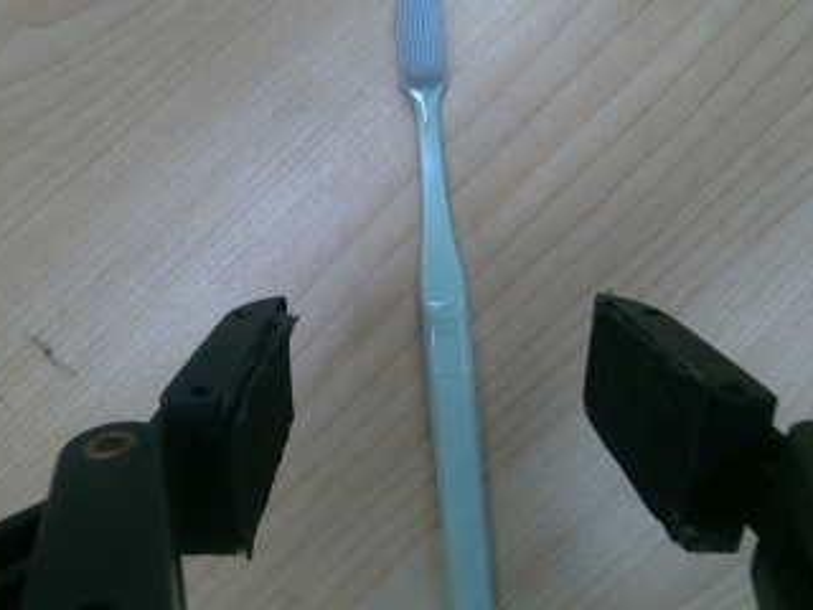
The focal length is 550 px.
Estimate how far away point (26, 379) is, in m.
0.16
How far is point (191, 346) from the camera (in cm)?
15.7
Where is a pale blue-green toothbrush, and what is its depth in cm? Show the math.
Location: (443, 318)
Endpoints: (422, 307), (465, 303)
Size in pixels = √((465 − 422)² + (307 − 303)²) = 43 px
True size ≈ 1.2 cm
Depth = focal length × true size ÷ size in pixels = 550 × 1.2 ÷ 43 = 15.3 cm
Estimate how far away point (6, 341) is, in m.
0.16
